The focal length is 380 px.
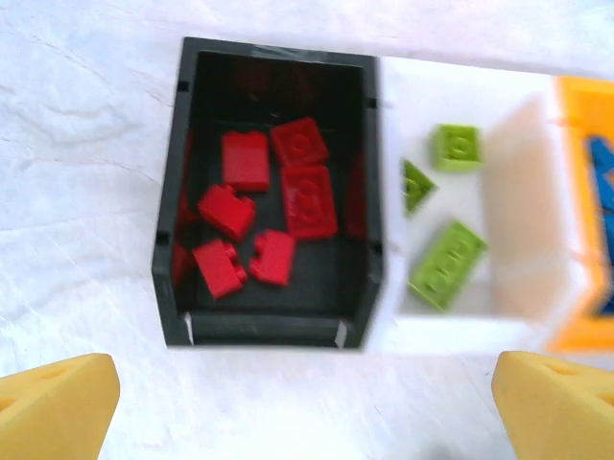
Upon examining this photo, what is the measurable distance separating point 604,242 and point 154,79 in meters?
0.365

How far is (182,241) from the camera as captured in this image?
208 mm

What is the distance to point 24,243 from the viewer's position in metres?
0.256

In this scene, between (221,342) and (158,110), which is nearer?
(221,342)

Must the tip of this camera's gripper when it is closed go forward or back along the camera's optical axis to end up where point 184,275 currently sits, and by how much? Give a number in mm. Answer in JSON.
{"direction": "forward", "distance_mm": 124}

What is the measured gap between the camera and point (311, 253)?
0.899ft

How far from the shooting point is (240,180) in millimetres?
265

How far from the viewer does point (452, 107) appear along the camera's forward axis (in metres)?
0.266

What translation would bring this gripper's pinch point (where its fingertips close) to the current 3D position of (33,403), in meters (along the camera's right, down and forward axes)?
(-0.048, -0.005, -0.027)

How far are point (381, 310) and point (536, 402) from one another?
135 millimetres

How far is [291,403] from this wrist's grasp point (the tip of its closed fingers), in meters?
0.177

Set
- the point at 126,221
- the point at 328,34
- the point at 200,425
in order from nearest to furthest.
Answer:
the point at 200,425, the point at 126,221, the point at 328,34

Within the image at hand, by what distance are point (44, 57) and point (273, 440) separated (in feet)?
1.091

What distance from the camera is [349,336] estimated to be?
0.732 ft

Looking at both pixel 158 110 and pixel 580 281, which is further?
pixel 158 110

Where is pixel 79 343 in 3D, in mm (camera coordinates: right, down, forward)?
(-146, 74, 245)

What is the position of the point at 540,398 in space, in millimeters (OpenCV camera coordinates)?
(49, 34, 76)

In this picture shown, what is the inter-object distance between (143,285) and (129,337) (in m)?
0.036

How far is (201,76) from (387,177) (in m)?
0.128

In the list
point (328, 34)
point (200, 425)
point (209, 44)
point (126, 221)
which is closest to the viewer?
point (209, 44)

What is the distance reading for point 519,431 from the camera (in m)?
0.084

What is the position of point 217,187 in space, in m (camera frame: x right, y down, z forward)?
(-0.055, -0.029, 0.247)

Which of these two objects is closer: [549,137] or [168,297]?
[168,297]

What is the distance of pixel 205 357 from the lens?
0.252 metres

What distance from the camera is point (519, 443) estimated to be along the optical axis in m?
0.084

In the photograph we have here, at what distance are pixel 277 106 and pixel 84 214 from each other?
15.8 centimetres

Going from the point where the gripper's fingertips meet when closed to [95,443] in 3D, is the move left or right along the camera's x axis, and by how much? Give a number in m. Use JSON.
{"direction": "left", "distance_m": 0.048}
